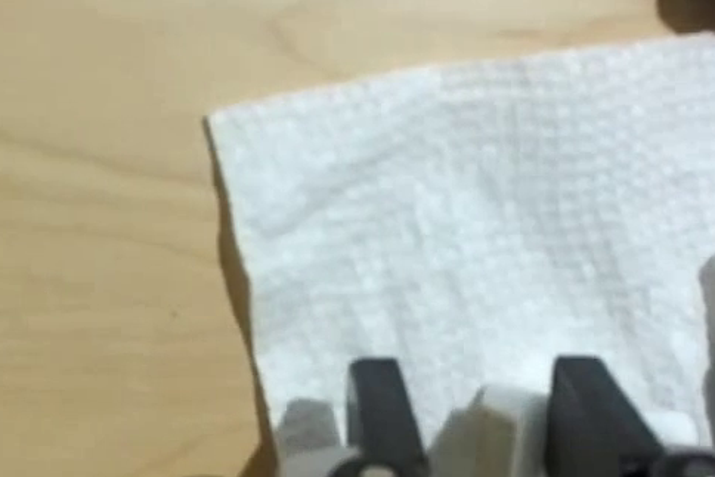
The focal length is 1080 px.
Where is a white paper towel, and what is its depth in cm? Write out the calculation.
Location: (494, 207)
Edge pixels: (641, 43), (685, 411)
Apparent span = √((685 − 641)² + (411 − 43)²) = 371 px
Real span ≈ 6.5 cm
Depth = focal length × real span / apparent span = 1080 × 6.5 / 371 = 18.9 cm
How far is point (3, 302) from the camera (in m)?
0.180
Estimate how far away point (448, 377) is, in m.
0.189
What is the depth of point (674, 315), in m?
0.192
